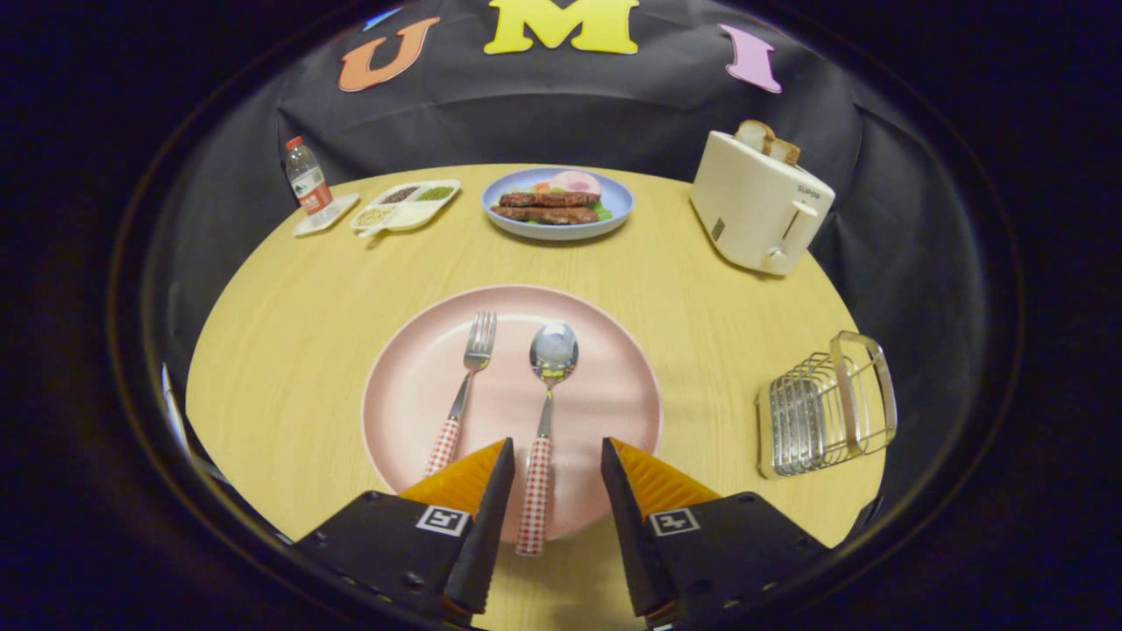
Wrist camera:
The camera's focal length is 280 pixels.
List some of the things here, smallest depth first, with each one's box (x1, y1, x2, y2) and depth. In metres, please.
pink plate: [361, 285, 663, 542]; 0.194 m
silver fork: [424, 311, 497, 477]; 0.204 m
silver spoon: [515, 322, 579, 556]; 0.209 m
white toaster: [690, 131, 834, 276]; 0.236 m
grilled sausage: [492, 206, 598, 225]; 0.290 m
grilled sausage: [499, 192, 600, 208]; 0.306 m
white divided dish: [351, 180, 461, 238]; 0.322 m
blue plate: [482, 167, 634, 241]; 0.370 m

